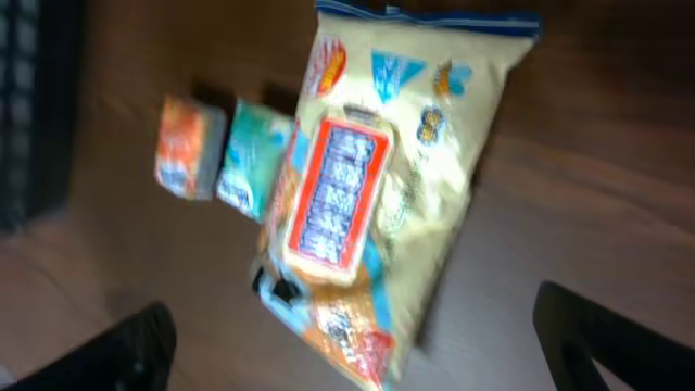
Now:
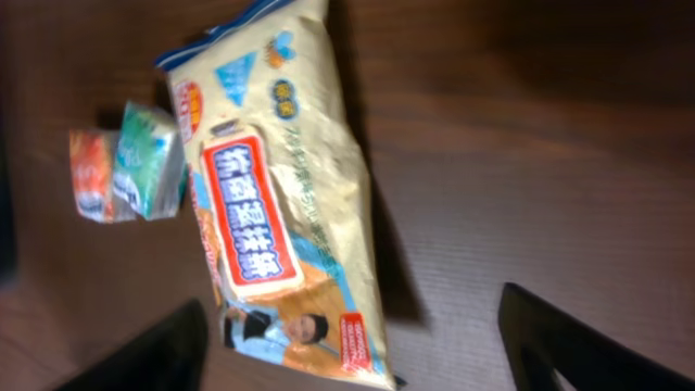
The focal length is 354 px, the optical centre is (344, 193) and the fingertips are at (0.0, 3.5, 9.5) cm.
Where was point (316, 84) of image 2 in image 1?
[467, 132]
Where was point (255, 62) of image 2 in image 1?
[420, 74]
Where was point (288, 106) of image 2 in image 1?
[429, 133]
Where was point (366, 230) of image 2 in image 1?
[432, 271]
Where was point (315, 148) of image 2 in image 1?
[433, 180]
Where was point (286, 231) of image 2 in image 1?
[363, 234]
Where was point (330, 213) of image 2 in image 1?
[410, 240]
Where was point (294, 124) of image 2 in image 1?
[427, 151]
